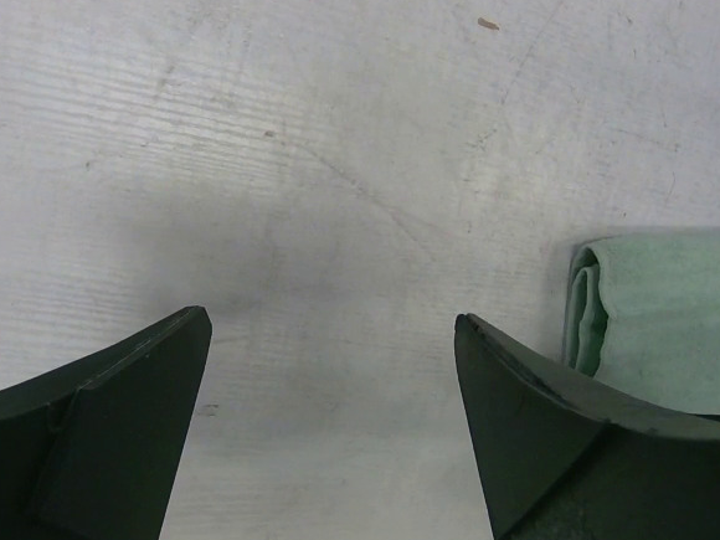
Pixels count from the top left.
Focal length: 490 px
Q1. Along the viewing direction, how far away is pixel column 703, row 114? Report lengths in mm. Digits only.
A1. 298

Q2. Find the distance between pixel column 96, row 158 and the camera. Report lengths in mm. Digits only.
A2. 193

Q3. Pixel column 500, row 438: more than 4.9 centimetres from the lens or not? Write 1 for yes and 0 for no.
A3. 1

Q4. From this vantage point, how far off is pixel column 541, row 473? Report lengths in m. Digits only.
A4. 0.084

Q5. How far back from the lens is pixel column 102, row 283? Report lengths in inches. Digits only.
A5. 8.0

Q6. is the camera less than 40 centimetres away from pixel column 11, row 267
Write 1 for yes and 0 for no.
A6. 1

